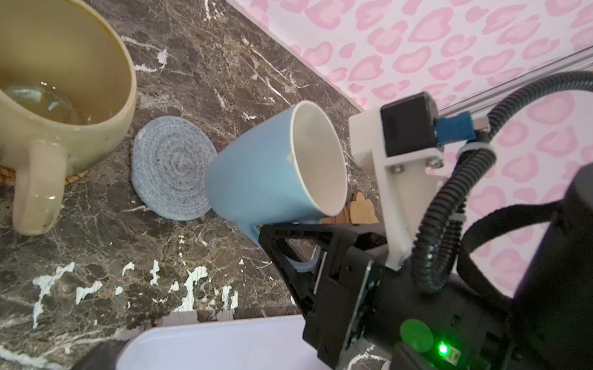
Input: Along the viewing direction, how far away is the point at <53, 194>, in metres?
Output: 0.135
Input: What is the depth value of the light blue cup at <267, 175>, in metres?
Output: 0.200
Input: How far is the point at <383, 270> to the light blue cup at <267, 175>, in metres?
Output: 0.091
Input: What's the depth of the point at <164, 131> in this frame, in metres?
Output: 0.284
